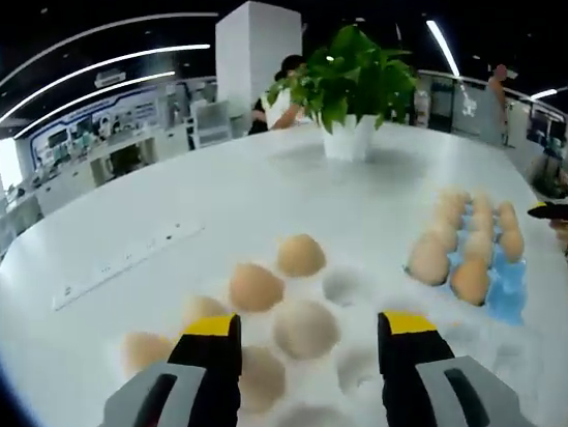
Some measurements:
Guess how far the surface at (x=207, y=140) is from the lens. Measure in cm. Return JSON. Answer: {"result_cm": 242}
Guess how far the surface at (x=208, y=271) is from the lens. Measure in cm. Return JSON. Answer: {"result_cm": 24}
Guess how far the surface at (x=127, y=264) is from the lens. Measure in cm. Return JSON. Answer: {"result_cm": 25}
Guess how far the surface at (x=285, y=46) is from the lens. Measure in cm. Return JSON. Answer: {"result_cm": 270}
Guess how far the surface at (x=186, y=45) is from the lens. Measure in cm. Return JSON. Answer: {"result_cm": 322}
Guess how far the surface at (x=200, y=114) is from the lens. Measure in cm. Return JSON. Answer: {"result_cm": 226}
